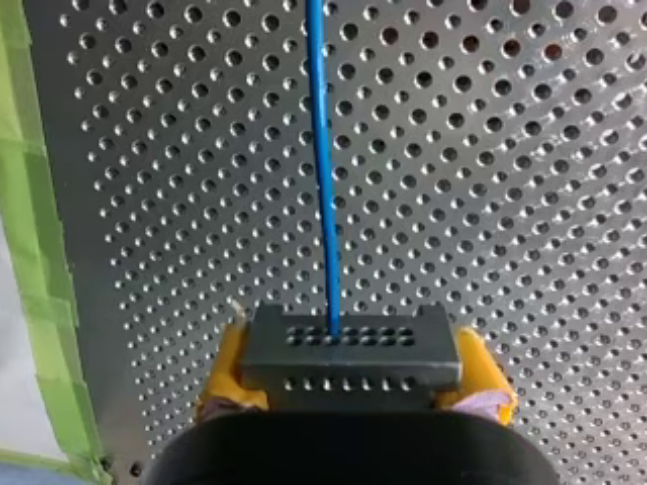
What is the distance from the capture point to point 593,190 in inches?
13.27

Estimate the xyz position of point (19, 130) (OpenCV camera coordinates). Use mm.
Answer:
(-182, -67, 374)

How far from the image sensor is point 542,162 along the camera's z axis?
0.332 meters

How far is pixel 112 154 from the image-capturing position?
1.224 feet

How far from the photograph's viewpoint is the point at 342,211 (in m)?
0.370

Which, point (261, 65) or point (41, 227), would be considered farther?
point (41, 227)

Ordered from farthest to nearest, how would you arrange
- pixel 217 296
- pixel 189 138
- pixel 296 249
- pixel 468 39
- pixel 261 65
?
pixel 217 296 → pixel 296 249 → pixel 189 138 → pixel 261 65 → pixel 468 39

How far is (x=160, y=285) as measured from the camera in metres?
0.431

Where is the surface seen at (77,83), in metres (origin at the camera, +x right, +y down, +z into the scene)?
(-0.137, -0.089, 0.350)

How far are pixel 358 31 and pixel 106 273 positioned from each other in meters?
0.246

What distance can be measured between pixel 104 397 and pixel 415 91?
1.204ft

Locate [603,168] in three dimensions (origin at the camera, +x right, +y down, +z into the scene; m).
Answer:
(0.152, -0.040, 0.328)

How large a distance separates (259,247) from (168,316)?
0.100 m

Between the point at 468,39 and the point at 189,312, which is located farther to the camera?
the point at 189,312

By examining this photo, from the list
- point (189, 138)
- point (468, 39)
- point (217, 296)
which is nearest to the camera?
point (468, 39)

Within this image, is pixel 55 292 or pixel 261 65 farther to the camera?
pixel 55 292

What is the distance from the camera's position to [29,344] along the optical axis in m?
0.491

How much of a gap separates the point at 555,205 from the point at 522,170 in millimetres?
30

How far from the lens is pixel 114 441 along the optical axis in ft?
1.806

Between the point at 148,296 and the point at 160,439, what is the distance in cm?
16.9

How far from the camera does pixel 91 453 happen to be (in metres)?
0.569

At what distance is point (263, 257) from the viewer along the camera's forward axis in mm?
404

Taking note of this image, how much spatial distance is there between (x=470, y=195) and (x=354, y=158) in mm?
70
